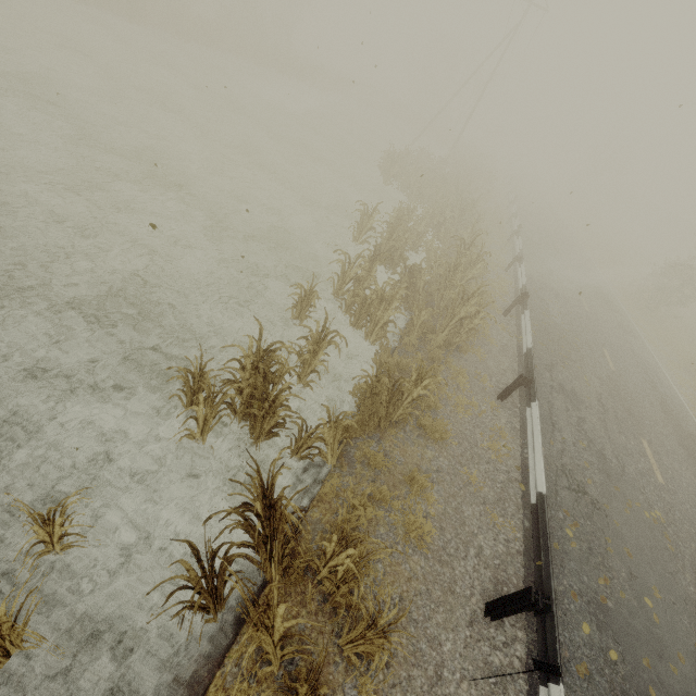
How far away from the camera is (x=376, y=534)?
5.14 metres

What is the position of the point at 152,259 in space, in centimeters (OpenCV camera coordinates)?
(-456, -207, 813)

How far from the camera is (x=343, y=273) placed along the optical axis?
9.26 m

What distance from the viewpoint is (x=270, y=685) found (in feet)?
11.8

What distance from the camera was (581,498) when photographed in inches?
282

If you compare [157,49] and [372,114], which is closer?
[157,49]

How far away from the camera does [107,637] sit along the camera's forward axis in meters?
3.64

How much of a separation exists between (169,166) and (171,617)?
41.6 feet

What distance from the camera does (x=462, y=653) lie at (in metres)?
4.50

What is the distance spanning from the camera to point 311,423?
6.66 meters

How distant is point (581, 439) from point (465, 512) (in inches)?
182

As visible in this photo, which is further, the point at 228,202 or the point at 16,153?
the point at 228,202

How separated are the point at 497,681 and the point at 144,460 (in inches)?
217

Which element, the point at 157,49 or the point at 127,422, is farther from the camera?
the point at 157,49

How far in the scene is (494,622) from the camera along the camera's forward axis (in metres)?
4.91

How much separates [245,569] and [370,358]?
5.30 m

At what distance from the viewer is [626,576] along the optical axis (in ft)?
20.2

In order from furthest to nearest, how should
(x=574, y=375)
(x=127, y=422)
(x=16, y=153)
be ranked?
1. (x=574, y=375)
2. (x=16, y=153)
3. (x=127, y=422)

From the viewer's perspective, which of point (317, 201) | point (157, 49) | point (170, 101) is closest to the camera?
point (317, 201)

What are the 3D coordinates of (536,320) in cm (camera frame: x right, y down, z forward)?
(722, -106, 1332)

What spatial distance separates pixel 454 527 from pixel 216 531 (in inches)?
146

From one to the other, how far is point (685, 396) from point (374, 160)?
859 inches
